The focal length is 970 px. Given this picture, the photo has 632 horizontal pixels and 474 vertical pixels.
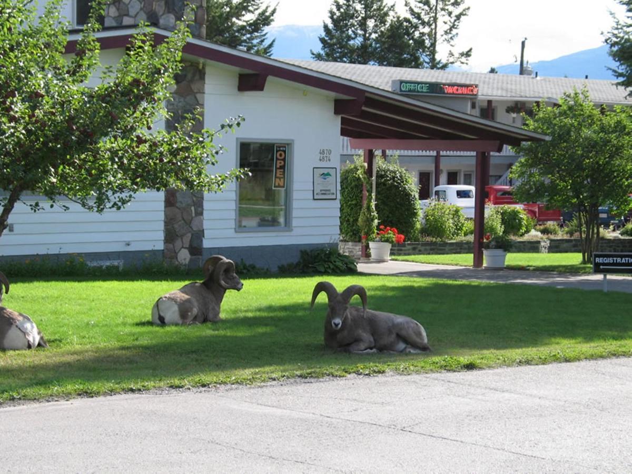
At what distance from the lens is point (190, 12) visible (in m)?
13.4

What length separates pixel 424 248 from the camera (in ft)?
93.6

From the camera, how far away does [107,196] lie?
10.6m

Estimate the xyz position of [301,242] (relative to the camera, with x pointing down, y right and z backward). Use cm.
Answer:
(11, -31, -2092)

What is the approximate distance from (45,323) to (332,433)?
238 inches

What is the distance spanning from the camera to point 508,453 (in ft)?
22.4

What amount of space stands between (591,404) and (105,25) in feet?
49.0

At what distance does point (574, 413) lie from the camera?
8203 millimetres

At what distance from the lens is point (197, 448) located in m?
6.78

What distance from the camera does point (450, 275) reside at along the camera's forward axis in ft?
70.3

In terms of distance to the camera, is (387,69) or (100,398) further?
(387,69)

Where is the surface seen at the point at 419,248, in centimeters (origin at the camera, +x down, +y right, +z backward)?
(35, 302, -2844)

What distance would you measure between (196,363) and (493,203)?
109 feet

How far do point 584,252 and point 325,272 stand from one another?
8887 millimetres

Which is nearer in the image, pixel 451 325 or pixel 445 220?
pixel 451 325

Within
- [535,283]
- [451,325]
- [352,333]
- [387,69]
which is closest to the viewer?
[352,333]

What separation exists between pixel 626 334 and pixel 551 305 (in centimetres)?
287

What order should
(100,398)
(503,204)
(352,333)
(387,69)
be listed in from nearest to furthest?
(100,398) < (352,333) < (503,204) < (387,69)

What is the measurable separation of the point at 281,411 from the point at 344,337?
303 centimetres

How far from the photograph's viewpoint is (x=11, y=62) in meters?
10.0

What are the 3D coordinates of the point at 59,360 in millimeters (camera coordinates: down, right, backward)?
(1262, -2619, -9961)

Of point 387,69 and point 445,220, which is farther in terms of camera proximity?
point 387,69

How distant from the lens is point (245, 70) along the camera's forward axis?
1936cm
